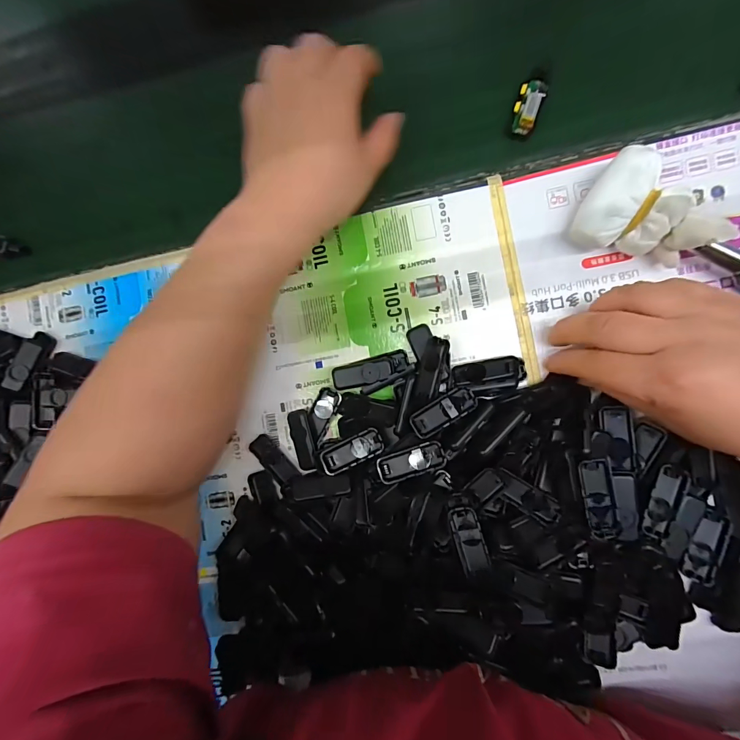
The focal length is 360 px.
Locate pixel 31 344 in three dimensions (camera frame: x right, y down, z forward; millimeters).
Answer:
(-281, -21, 302)

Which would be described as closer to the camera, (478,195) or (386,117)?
(386,117)

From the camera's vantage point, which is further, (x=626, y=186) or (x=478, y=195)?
(x=478, y=195)

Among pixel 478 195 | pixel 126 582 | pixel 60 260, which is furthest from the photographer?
pixel 60 260

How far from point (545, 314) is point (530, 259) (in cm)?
4.2

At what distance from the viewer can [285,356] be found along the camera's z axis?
0.29 m

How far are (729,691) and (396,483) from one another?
10.28 inches

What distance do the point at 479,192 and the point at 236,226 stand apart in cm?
17.6

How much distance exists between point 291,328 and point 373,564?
0.605 ft

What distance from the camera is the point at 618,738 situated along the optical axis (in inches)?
7.68

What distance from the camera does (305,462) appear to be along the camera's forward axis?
0.28 metres

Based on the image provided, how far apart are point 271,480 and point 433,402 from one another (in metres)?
0.14

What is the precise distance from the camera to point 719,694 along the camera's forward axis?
0.801 ft

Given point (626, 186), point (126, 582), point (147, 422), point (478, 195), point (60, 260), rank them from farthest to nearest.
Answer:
1. point (60, 260)
2. point (478, 195)
3. point (626, 186)
4. point (147, 422)
5. point (126, 582)

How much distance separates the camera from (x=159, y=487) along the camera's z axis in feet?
0.68

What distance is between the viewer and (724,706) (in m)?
0.24

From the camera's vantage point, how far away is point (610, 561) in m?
0.24

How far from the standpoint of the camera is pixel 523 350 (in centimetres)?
26.4

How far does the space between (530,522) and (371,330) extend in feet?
0.56

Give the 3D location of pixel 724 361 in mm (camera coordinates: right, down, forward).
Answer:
(171, -4, 176)

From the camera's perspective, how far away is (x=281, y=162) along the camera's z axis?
21.2 centimetres

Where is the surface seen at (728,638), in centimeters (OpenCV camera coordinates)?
(24.0, 18.0, 24.4)

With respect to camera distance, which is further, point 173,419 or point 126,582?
point 173,419
